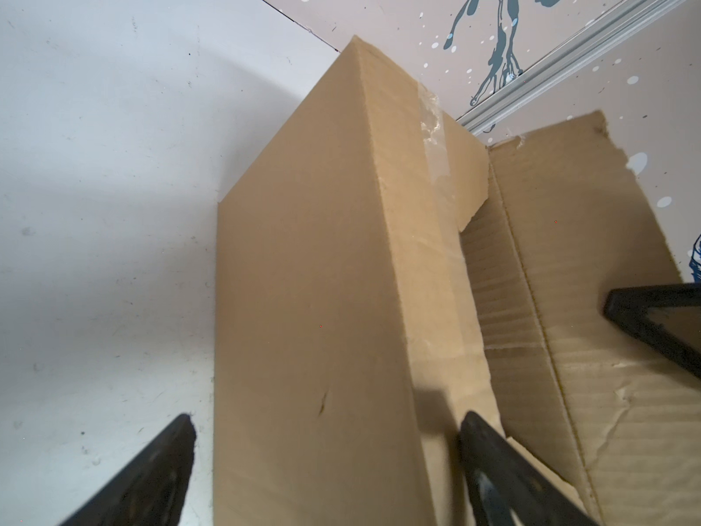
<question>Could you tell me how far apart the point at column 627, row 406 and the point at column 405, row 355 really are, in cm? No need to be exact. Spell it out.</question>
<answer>sixteen centimetres</answer>
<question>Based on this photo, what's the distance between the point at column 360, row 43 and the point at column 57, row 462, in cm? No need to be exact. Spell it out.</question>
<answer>twenty-four centimetres</answer>
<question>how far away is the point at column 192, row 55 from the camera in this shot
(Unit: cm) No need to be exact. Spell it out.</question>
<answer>twenty-six centimetres</answer>
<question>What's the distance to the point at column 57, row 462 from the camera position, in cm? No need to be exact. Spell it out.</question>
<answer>fourteen centimetres</answer>
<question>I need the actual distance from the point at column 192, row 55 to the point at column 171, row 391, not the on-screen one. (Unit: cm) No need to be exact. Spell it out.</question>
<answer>twenty-seven centimetres</answer>
